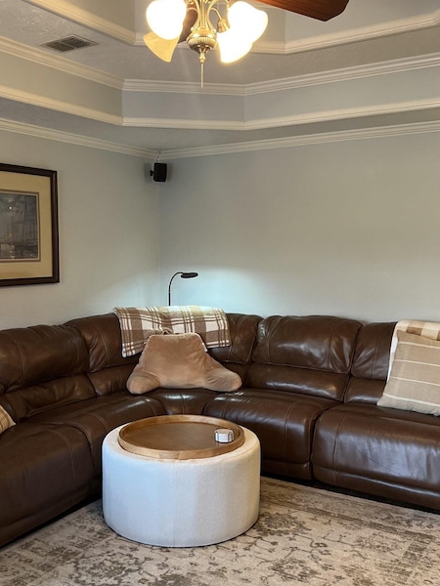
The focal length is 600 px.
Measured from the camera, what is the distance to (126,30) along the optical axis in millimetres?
3297

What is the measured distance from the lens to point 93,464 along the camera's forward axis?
3.24 meters

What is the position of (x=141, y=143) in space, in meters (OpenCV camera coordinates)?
(-0.65, -1.23, 4.92)

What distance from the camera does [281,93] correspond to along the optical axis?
14.1ft

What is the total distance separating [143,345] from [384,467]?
1947 mm

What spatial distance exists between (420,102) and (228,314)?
2077 mm

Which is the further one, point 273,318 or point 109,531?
point 273,318

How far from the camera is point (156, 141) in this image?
4.86m

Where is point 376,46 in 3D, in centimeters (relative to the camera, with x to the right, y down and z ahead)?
(89, -140, 348)

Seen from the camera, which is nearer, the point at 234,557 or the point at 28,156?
the point at 234,557

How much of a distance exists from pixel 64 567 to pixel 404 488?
185 cm

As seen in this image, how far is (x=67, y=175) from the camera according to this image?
4538mm

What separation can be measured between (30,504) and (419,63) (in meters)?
3.38

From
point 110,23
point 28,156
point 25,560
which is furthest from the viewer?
point 28,156

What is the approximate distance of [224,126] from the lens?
175 inches

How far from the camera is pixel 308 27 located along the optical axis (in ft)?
11.3

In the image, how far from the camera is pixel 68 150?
179 inches

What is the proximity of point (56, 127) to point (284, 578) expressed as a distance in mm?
3291

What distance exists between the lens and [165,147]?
16.9 ft

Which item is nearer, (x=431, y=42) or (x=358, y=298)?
(x=431, y=42)

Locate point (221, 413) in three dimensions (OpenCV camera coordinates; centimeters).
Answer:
(1, 80, 391)

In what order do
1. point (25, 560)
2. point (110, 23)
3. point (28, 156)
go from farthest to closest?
point (28, 156)
point (110, 23)
point (25, 560)

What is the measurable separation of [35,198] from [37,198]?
2cm
